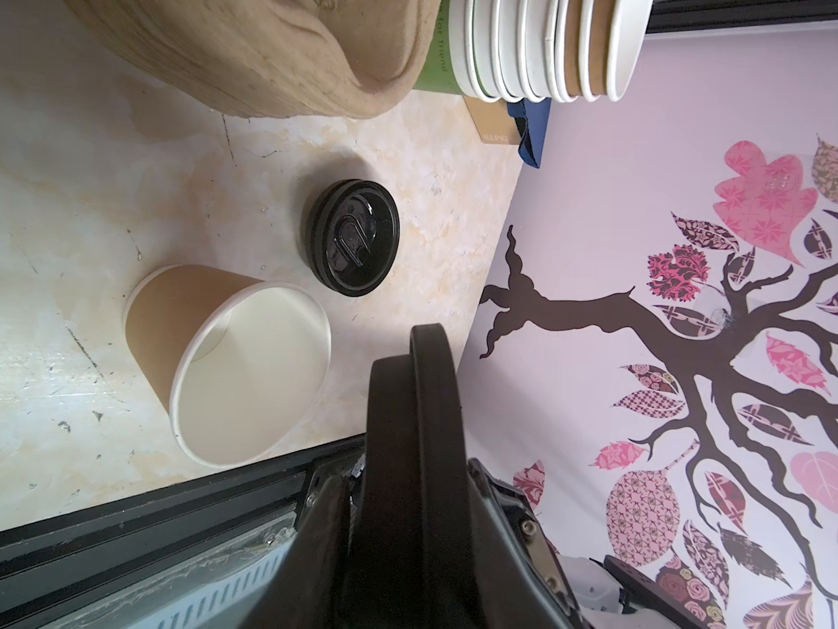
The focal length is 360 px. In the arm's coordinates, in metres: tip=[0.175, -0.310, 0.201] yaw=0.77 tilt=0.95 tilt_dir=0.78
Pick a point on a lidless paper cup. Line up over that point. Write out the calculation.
Lidless paper cup: at (231, 369)
Where the gripper would land: (179, 349)
Offset right in the image: about 0.042 m
Offset up in the image: about -0.057 m
Image right, in the arm's axes = (cos(yaw), sin(yaw)) = (cos(0.77), sin(0.77)) = (0.718, 0.696)
Image up, in the arm's axes = (-sin(yaw), cos(yaw)) = (-0.696, 0.718)
Move = offset right * image right + offset up * image up = 0.042 * (0.718, 0.696) + (-0.057) * (-0.696, 0.718) = (0.070, -0.012) m
Target = tip + move = (0.175, -0.310) + (0.070, -0.012) = (0.245, -0.322) m
Length of the move = sqrt(0.070^2 + (-0.012)^2) = 0.071 m
Lined up before the move (within 0.02 m)? 0.071 >= 0.02, so no
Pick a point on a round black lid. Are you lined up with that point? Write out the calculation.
Round black lid: at (354, 239)
Where the gripper would land: (179, 349)
Offset right in the image: about 0.174 m
Offset up in the image: about -0.011 m, after correcting for the viewing angle (in raw pixels, the point is above the landing spot)
Image right, in the arm's axes = (cos(yaw), sin(yaw)) = (cos(0.77), sin(0.77)) = (0.718, 0.696)
Image up, in the arm's axes = (-sin(yaw), cos(yaw)) = (-0.696, 0.718)
Move = offset right * image right + offset up * image up = 0.174 * (0.718, 0.696) + (-0.011) * (-0.696, 0.718) = (0.133, 0.113) m
Target = tip + move = (0.175, -0.310) + (0.133, 0.113) = (0.308, -0.197) m
Length of the move = sqrt(0.133^2 + 0.113^2) = 0.175 m
Lined up (within 0.02 m)? 0.175 >= 0.02, so no
